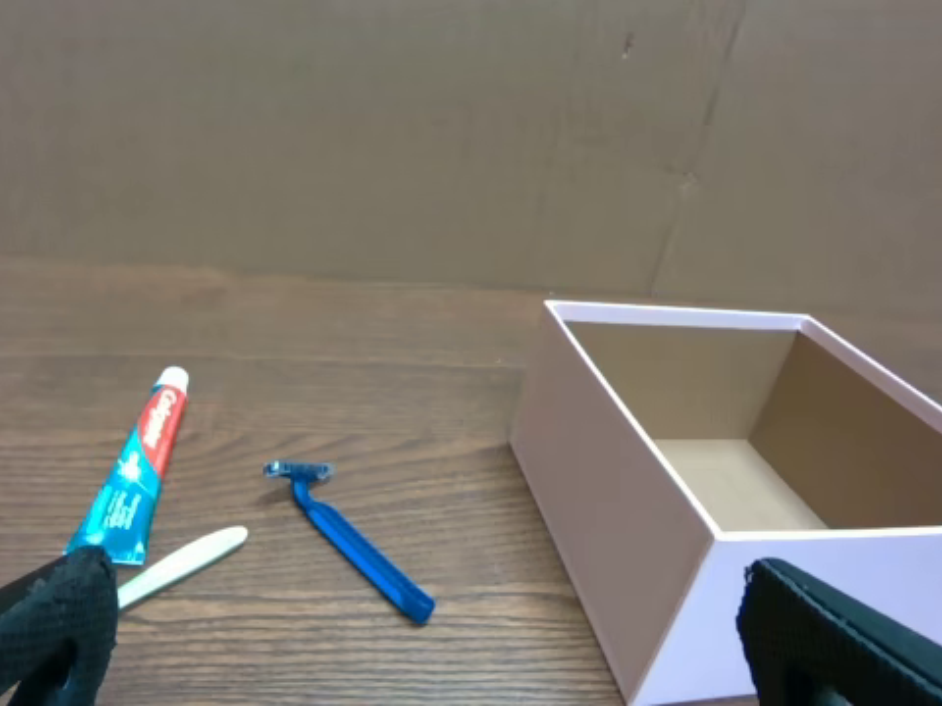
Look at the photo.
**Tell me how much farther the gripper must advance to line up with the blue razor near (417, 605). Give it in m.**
Still 0.138 m.

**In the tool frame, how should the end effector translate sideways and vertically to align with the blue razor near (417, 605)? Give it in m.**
It's 0.008 m to the left and 0.156 m down in the gripper's frame.

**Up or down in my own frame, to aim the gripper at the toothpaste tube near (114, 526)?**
Move the gripper down.

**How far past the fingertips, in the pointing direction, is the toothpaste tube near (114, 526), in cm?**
I'd say 15.9 cm.

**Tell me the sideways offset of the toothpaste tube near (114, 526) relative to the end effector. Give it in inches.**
It's 5.9 in to the left.

